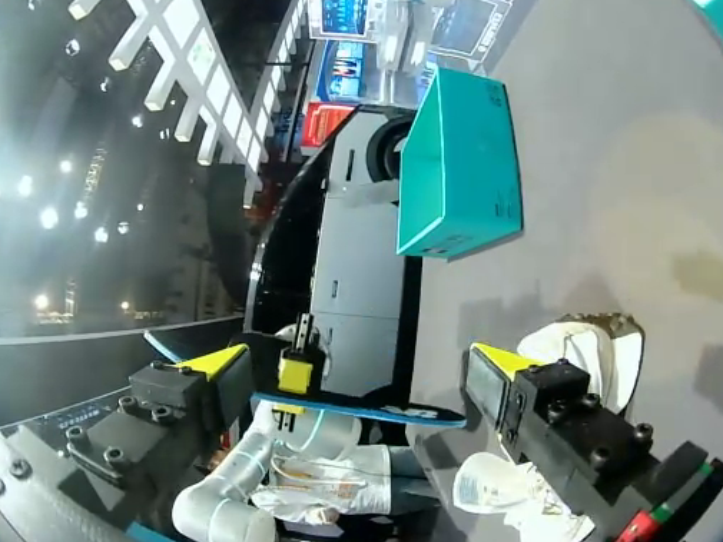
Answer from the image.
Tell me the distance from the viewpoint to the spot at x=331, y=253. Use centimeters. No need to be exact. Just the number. 269
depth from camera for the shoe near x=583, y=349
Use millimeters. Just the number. 196
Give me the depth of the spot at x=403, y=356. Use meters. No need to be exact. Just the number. 2.69
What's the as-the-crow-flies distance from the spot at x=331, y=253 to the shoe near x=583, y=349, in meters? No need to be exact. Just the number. 2.55
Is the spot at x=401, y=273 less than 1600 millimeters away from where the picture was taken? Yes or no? no
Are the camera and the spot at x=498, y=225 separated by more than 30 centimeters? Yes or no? yes
